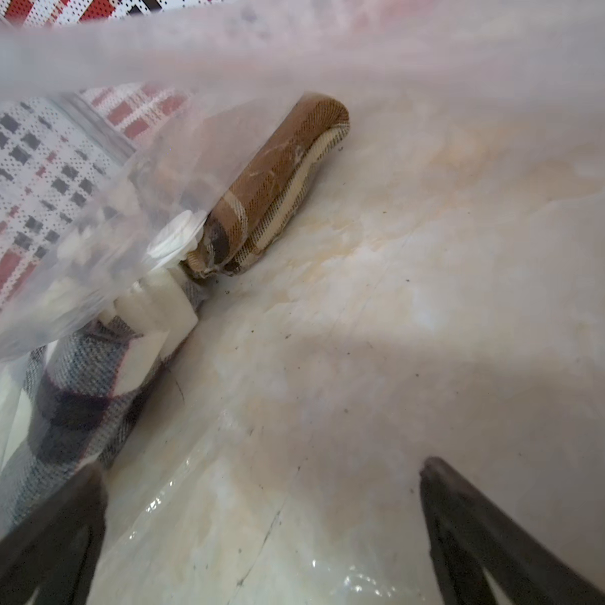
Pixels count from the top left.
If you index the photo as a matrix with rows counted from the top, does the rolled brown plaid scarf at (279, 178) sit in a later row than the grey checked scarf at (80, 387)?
no
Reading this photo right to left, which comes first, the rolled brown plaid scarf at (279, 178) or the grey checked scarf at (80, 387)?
the rolled brown plaid scarf
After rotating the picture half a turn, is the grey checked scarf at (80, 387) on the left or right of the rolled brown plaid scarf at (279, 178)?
right
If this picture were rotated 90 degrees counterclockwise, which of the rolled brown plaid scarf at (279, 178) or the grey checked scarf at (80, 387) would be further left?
the rolled brown plaid scarf
